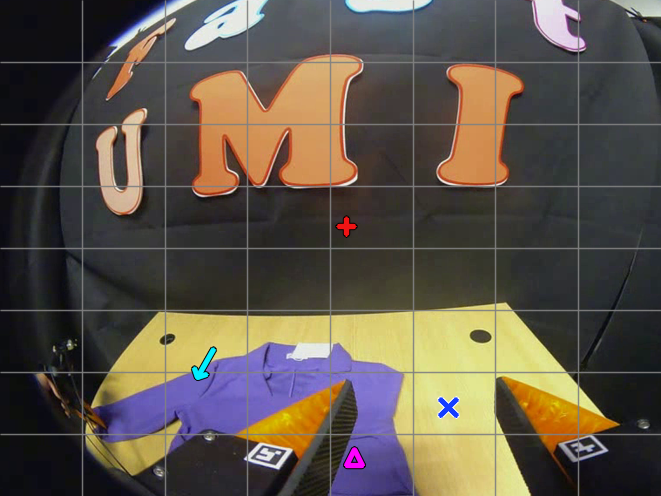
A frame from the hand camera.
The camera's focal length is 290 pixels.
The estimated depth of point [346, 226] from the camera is 56.7cm.
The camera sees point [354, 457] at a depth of 30.5cm.
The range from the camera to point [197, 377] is 49.9cm.
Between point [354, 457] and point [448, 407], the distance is 19.1cm.
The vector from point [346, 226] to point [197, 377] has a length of 49.0cm.
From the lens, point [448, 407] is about 37.0cm away.
